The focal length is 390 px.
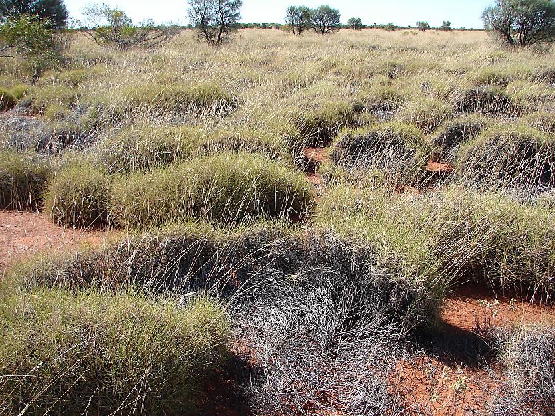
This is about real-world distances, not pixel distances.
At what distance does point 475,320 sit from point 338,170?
2.36m

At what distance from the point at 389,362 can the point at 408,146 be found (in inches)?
152

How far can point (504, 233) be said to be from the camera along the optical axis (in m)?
3.43

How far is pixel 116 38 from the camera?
50.1 ft

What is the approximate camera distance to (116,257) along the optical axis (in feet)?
9.38

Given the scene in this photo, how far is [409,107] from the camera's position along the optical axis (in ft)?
22.9

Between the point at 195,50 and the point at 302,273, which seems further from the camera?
the point at 195,50

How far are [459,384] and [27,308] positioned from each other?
2243 mm

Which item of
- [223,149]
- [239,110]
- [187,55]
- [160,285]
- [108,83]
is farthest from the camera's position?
[187,55]

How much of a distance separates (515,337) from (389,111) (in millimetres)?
5618

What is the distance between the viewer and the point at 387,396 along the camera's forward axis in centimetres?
214

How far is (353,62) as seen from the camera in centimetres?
1097

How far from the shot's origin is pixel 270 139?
509 cm

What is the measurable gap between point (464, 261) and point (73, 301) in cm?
277

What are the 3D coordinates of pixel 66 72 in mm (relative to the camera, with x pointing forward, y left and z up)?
(9230, 4935, 3172)

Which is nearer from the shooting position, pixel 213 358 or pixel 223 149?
pixel 213 358

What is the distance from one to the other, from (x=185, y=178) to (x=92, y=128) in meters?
2.79

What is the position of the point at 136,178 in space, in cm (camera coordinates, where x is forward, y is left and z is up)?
(406, 146, 30)

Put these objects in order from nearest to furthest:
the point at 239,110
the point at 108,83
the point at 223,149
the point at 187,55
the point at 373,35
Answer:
the point at 223,149 < the point at 239,110 < the point at 108,83 < the point at 187,55 < the point at 373,35

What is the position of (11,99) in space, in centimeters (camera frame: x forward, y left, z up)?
(778, 525, 213)

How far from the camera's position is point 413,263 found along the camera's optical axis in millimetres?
2640

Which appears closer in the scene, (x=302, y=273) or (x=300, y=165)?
(x=302, y=273)

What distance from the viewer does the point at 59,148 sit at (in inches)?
206
